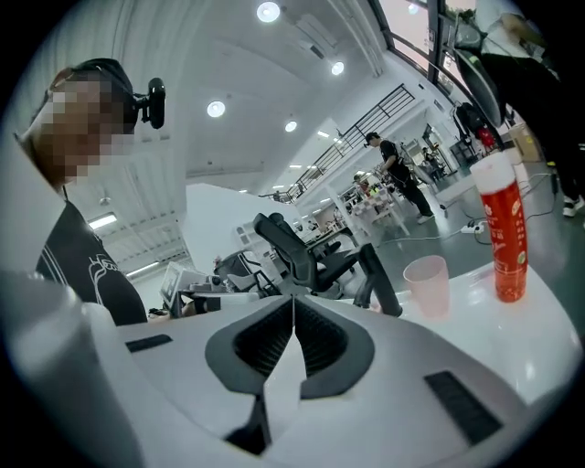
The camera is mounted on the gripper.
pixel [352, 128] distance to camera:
4.847 metres.
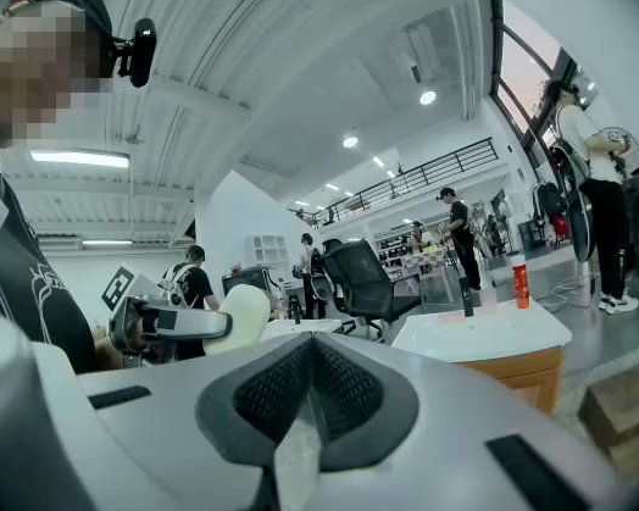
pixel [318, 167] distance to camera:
7.114 metres.
